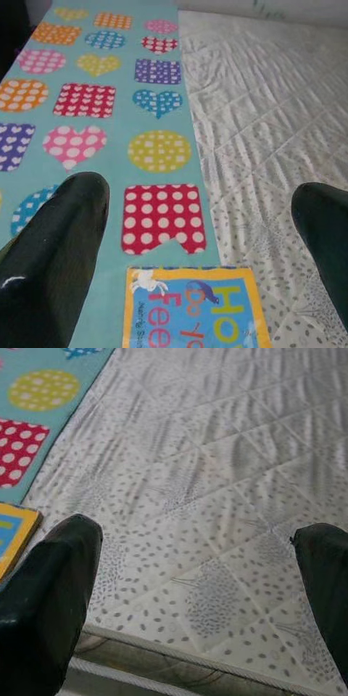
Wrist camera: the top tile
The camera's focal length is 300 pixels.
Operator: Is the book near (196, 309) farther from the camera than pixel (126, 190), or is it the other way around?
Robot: Pixel (126, 190) is further.
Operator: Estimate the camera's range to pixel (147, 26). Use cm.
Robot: I'd say 106 cm.
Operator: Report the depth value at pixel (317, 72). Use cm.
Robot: It's 96 cm away.
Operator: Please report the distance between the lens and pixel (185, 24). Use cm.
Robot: Estimated at 113 cm.
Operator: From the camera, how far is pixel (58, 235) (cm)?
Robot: Pixel (58, 235) sits about 7 cm away.
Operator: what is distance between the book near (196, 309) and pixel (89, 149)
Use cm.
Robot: It's about 37 cm.
